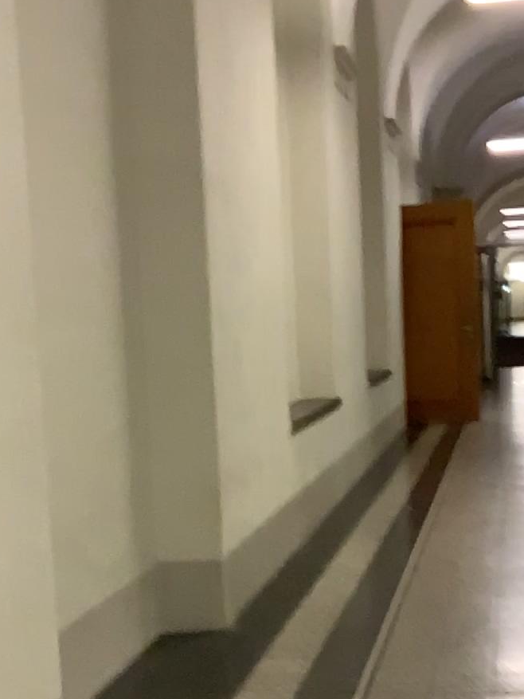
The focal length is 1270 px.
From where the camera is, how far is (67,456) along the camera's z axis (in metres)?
3.73

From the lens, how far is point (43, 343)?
3623 mm

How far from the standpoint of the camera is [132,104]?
4929mm

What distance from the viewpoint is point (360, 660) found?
444 centimetres

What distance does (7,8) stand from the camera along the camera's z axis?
3.08 m

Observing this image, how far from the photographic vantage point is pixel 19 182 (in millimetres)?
3089

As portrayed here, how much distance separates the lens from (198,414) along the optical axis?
4.96 metres

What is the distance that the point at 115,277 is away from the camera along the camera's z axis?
4879 mm
